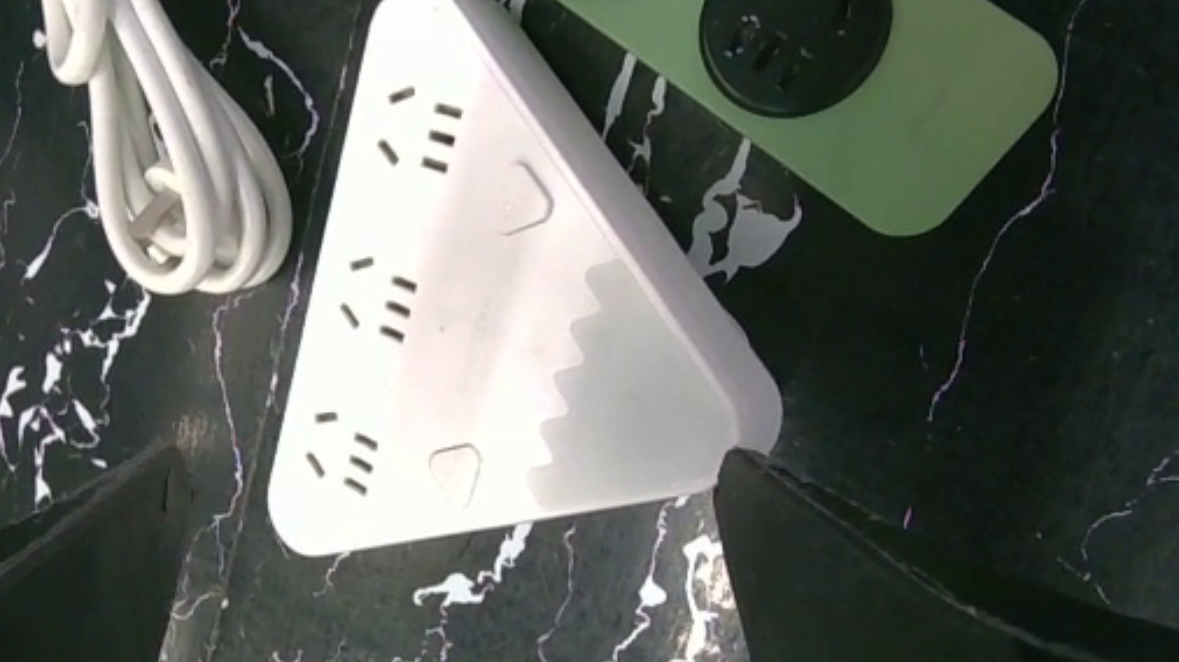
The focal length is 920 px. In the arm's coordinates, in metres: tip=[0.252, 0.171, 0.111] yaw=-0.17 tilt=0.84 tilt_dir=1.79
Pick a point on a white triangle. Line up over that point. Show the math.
White triangle: at (516, 355)
Going straight down, the gripper lands at: (554, 408)
Offset right in the image ≈ -0.010 m
Offset up in the image ≈ 0.010 m
Image right, in the arm's axes = (cos(yaw), sin(yaw)) = (cos(-0.17), sin(-0.17)) = (0.986, -0.169)
Image up, in the arm's axes = (-sin(yaw), cos(yaw)) = (0.169, 0.986)
Move = offset right · image right + offset up · image up = -0.010 · (0.986, -0.169) + 0.010 · (0.169, 0.986) = (-0.008, 0.012) m
Goal = tip + move = (0.252, 0.171) + (-0.008, 0.012) = (0.244, 0.183) m
Length of the move = √((-0.008)² + 0.012²) = 0.014 m
Lined up already (within 0.02 m)? 0.014 < 0.02, so yes
